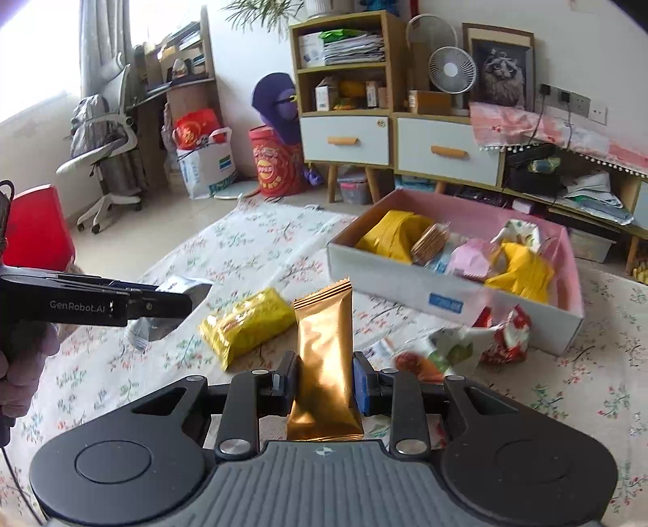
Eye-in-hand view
Along the viewing direction, how far away is pixel (384, 105)? -> About 1004mm.
Depth reading at pixel (351, 408)? -> Estimated at 113mm.
does the camera sit more than 900mm from pixel (194, 65) -> yes
In this picture, how far from the camera is pixel (365, 90)? -> 1016mm or so.
